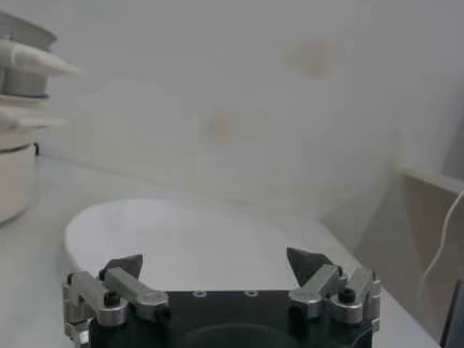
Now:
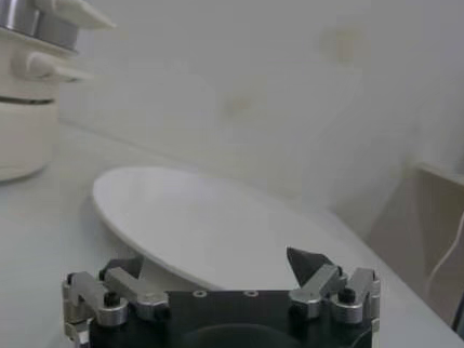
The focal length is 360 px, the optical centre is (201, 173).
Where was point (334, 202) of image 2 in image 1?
[324, 214]
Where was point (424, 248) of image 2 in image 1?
[419, 252]
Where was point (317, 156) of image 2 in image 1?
[302, 170]
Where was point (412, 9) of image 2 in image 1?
[379, 20]
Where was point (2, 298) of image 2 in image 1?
out of view
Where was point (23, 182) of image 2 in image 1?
[3, 227]
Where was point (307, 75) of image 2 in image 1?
[284, 92]
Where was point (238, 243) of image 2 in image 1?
[217, 270]
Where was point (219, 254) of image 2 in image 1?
[194, 284]
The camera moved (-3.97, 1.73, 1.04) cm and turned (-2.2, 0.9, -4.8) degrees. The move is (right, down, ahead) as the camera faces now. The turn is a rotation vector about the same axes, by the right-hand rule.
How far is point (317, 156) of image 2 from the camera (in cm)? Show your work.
In image 1: (302, 170)
Lens distortion: small
With the camera's turn undone = (302, 170) rotated by (2.2, -0.9, 4.8) degrees = (296, 164)
Parallax in x = 296 - 317 = -21 px
Pixels from centre = 296 - 201 = 95 px
Depth = (focal length · move right - pixels from centre · move ahead) / parallax = (360 · (-3.97) - 95 · 1.04) / (-21) = (-1429.2 - 98.8) / (-21) = -1528 / (-21) = 72.8 cm
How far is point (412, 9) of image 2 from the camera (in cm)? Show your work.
In image 1: (379, 20)
Lens distortion: small
With the camera's turn undone = (379, 20) rotated by (2.2, -0.9, 4.8) degrees = (388, 20)
Parallax in x = 388 - 412 = -24 px
Pixels from centre = 388 - 201 = 187 px
Depth = (focal length · move right - pixels from centre · move ahead) / parallax = (360 · (-3.97) - 187 · 1.04) / (-24) = (-1429.2 - 194.48) / (-24) = -1623.68 / (-24) = 67.7 cm
